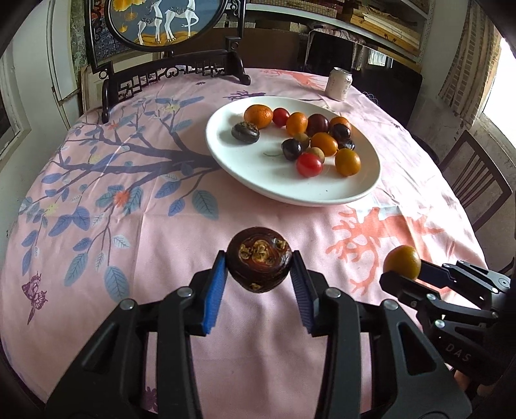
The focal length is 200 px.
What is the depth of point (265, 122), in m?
0.288
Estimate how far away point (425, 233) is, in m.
0.212
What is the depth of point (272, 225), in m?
0.207
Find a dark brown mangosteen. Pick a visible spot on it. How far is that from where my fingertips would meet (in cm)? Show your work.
Where the fingertips would meet: at (257, 256), depth ≈ 13.1 cm
Dark brown mangosteen: at (258, 268), depth ≈ 10.7 cm
Ahead = object depth - fingertip depth = 10.7 - 13.1 = -2.4 cm
Right of the fingertips ≈ 0.1 cm
Down from the fingertips ≈ 0.1 cm
Total distance = √(ahead² + right² + down²) = √((-2.4)² + 0.1² + 0.1²) = 2.4 cm
